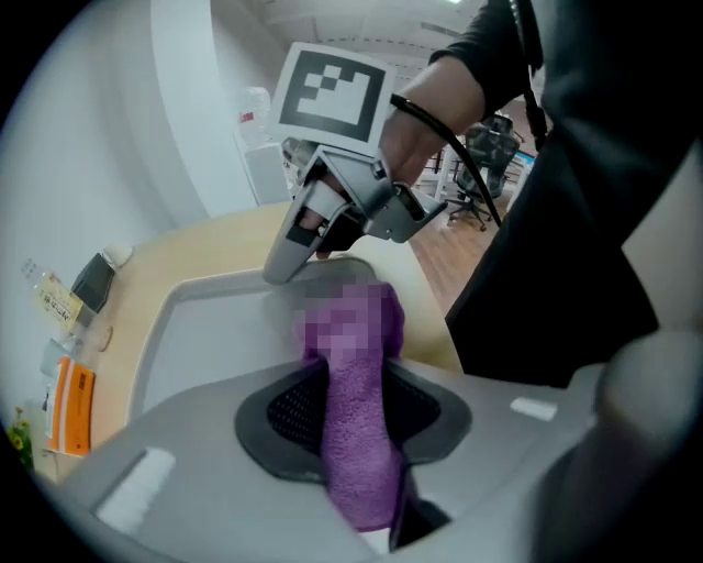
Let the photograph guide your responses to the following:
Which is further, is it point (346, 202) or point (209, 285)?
point (209, 285)

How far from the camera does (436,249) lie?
4.907 ft

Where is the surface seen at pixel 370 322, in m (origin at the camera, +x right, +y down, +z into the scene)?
(0.012, 0.029, 0.102)

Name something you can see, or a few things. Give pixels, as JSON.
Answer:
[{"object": "cloth", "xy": [357, 441]}]

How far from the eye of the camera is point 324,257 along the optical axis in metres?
0.174

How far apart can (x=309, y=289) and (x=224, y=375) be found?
113 millimetres

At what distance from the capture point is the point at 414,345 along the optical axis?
5.60 inches

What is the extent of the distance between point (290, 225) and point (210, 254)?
24.3 cm

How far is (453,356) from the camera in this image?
13.3 cm

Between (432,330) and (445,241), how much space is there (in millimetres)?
1736

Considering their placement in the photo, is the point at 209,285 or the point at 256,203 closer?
the point at 209,285

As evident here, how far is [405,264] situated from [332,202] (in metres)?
0.136

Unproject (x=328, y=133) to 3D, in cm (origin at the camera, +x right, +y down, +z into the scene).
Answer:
(-1.2, -7.6, 7.1)

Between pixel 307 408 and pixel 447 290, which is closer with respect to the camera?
pixel 307 408

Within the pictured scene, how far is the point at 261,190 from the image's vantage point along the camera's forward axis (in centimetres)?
117.7

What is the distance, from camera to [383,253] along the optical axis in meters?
0.225

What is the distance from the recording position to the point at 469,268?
1319 millimetres

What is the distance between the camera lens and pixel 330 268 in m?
0.174
